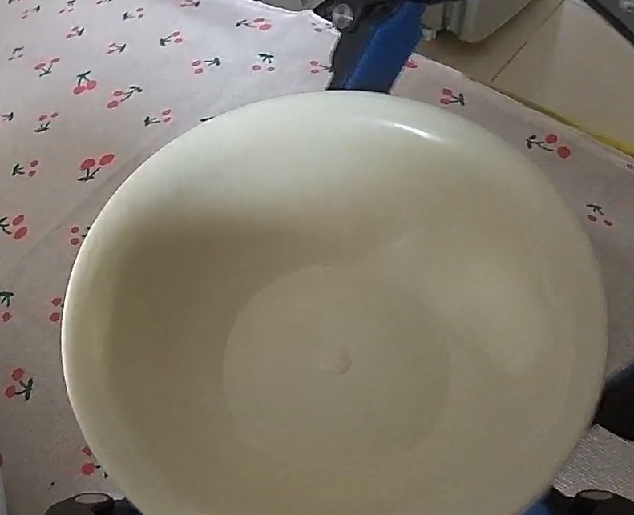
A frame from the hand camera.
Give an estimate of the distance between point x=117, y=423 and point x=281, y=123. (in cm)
~8.1cm
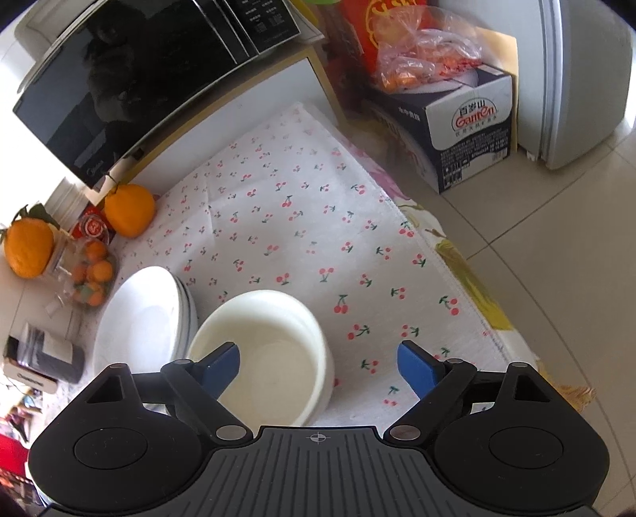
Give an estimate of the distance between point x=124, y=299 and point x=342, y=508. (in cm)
~37.8cm
